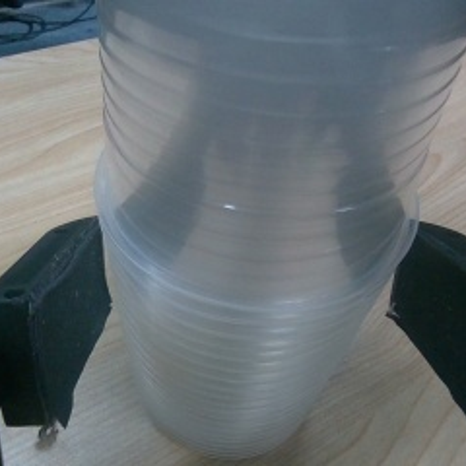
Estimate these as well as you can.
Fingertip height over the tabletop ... 70 millimetres
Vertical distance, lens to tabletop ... 159 millimetres
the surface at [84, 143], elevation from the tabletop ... 0 millimetres
